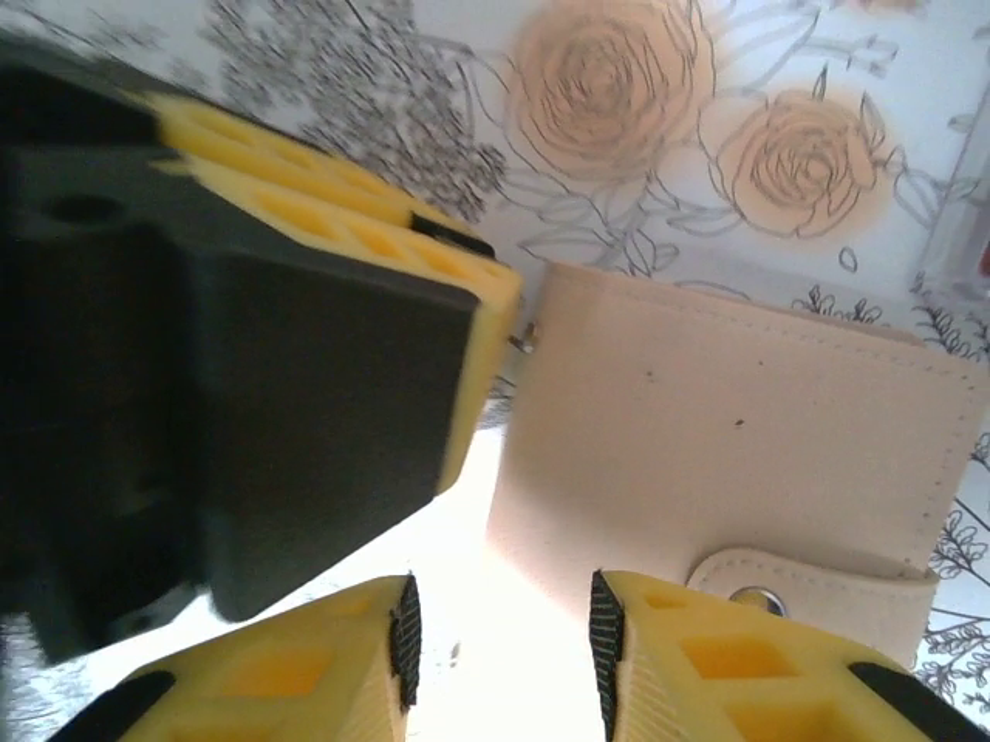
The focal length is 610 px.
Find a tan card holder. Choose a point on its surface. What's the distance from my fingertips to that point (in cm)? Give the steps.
Where the fingertips would meet: at (507, 600), depth ≈ 9.3 cm
Tan card holder: at (713, 444), depth ≈ 10.8 cm
Ahead = object depth - fingertip depth = 10.8 - 9.3 = 1.5 cm
Right of the fingertips ≈ 3.7 cm
Down from the fingertips ≈ -2.2 cm
Distance = sqrt(ahead^2 + right^2 + down^2) = sqrt(1.5^2 + 3.7^2 + (-2.2)^2) = 4.6 cm
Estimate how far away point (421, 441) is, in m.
0.085
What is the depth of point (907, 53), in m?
0.109
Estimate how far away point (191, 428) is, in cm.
6.7
